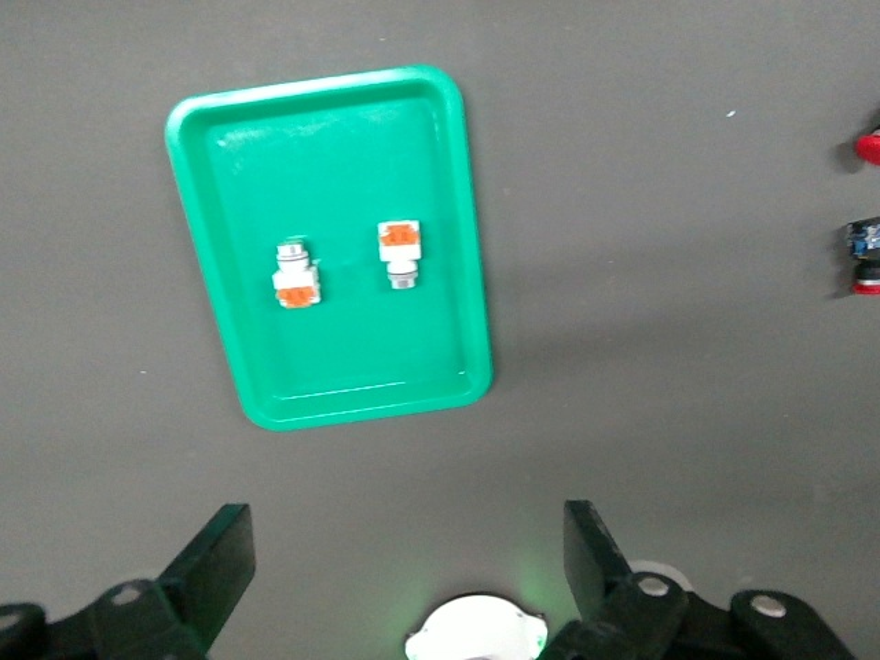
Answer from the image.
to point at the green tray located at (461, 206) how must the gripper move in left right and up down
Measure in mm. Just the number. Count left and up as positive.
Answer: -26, 153
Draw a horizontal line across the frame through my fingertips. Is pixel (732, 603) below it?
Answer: yes
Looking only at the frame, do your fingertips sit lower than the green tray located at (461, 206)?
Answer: yes
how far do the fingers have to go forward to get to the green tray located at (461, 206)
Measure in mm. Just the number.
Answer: 349
